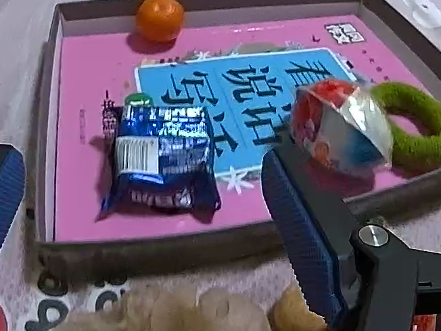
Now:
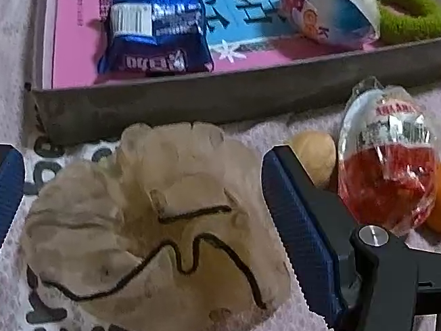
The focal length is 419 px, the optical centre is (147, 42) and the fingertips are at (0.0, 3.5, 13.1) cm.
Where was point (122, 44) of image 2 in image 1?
[127, 181]
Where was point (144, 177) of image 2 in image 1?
out of view
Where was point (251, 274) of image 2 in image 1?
out of view
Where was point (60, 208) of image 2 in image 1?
out of view
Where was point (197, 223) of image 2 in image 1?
out of view
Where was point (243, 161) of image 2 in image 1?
[247, 316]
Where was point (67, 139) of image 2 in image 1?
[70, 275]
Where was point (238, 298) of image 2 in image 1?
out of view
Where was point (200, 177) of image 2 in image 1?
out of view
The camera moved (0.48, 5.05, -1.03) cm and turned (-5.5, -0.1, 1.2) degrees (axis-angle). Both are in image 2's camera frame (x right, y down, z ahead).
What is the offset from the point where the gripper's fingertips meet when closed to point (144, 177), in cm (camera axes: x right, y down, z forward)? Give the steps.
Same point in image 1: out of view, so can't triangulate
Depth ≈ 14.2 cm
Right of the camera = (x − centre x) × depth / focal length = (144 − 147) × 14.2 / 419 = -0.1 cm
Down from the camera = (y − centre y) × depth / focal length = (177 − 42) × 14.2 / 419 = 4.6 cm
From the fingertips = (right, down, depth) − fingertips = (-0.1, 4.6, 14.2) − (0.0, 3.5, 13.1) = (-0.1, 1.1, 1.1) cm
If I closed now, would that point be between the fingertips? maybe
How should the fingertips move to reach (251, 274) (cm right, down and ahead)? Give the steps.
Same point in image 1: out of view, so can't triangulate
Depth ≈ 11.7 cm
Right of the camera ≈ 3.3 cm
Down from the camera ≈ 7.5 cm
From the fingertips = (right, down, depth) − fingertips = (3.3, 7.5, 11.7) − (0.0, 3.5, 13.1) = (3.3, 4.0, -1.4) cm
If I closed now, would that point be between the fingertips? no
